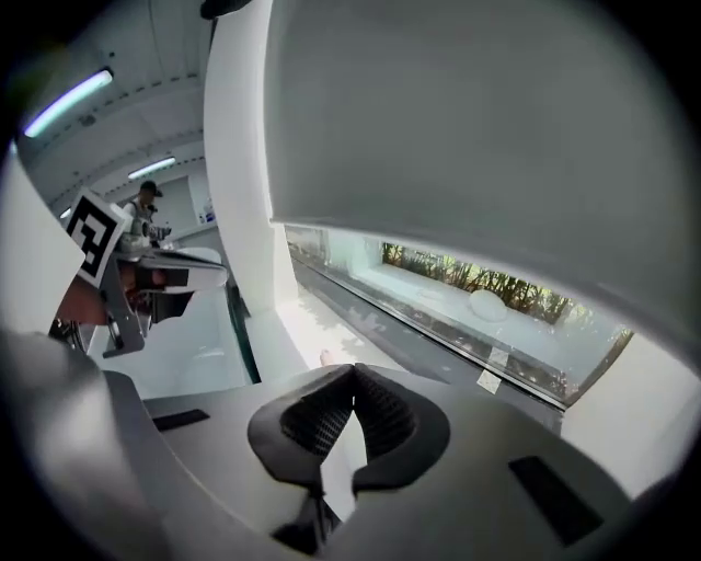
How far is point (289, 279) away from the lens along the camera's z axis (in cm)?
62.3

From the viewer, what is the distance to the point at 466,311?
1.583ft

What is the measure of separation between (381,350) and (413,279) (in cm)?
39.7

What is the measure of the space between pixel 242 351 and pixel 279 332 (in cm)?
13.7

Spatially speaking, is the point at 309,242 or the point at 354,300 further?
the point at 309,242

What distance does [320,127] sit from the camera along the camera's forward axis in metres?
0.170

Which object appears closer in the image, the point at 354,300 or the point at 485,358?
the point at 485,358

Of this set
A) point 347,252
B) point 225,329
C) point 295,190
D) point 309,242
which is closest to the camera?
point 295,190

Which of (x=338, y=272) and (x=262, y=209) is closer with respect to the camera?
(x=262, y=209)

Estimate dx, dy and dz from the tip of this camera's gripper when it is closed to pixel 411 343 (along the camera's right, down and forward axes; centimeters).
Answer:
(14.4, 9.5, 25.5)

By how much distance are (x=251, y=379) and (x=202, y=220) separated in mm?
1368

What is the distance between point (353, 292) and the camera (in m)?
0.577

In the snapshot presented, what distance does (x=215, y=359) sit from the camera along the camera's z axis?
393mm

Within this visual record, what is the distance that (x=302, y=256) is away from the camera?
0.950 m

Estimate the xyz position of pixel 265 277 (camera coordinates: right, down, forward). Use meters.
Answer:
(-0.314, -0.009, 0.559)

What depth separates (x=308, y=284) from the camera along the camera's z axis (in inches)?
27.27

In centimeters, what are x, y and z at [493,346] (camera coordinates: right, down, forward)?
(33.0, 15.6, 30.5)

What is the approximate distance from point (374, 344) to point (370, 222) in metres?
0.355

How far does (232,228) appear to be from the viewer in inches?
17.48

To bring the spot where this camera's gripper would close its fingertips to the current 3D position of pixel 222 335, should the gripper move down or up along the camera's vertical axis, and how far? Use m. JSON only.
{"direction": "down", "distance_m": 0.082}

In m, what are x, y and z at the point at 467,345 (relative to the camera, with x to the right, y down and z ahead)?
(0.262, 0.150, 0.321)

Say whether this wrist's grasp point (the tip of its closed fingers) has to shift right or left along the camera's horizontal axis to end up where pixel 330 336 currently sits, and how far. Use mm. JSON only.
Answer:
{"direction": "left", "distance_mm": 58}

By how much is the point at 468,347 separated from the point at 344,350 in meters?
0.304

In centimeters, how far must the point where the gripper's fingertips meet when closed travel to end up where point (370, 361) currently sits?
31.9

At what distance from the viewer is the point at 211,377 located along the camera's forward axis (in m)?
0.343

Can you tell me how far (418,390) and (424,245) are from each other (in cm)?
9.9

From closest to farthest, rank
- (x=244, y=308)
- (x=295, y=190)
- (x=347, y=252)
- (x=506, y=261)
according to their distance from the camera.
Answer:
1. (x=506, y=261)
2. (x=295, y=190)
3. (x=244, y=308)
4. (x=347, y=252)
